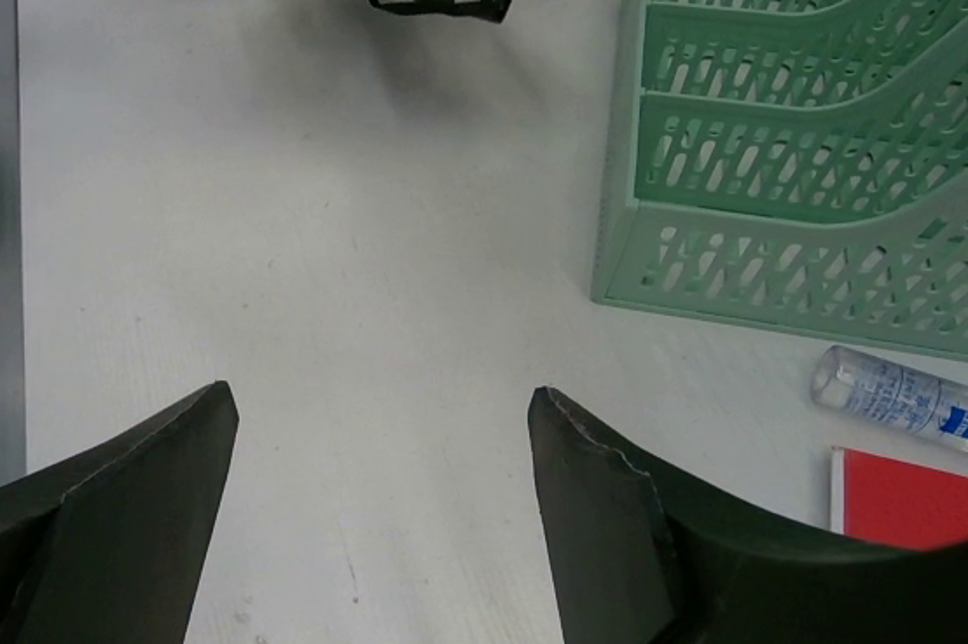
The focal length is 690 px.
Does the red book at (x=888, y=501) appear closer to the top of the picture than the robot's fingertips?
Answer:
Nope
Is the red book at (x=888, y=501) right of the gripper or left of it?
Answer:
Right
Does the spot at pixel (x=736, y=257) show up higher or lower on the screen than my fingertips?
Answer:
Higher
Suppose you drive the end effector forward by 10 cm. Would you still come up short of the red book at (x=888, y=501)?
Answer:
Nope
